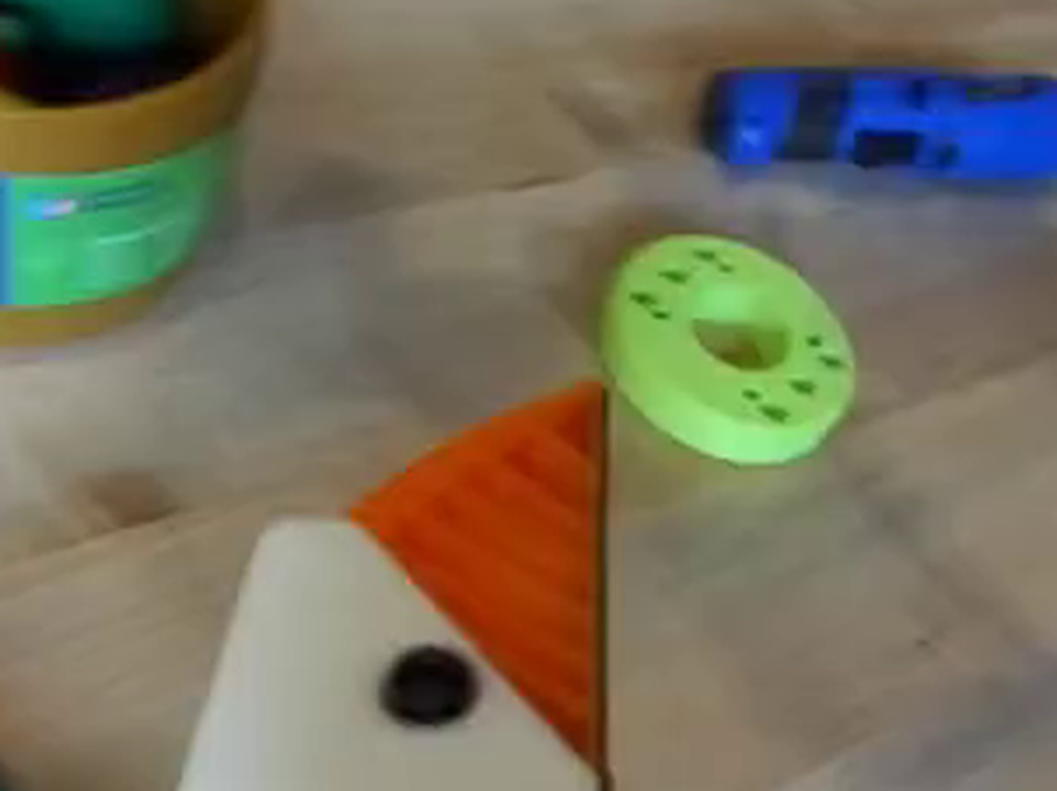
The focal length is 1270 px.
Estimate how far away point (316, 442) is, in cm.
37.8
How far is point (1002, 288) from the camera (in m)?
0.539
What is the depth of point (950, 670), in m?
0.403
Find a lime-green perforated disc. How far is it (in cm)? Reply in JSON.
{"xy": [722, 334], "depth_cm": 45.6}
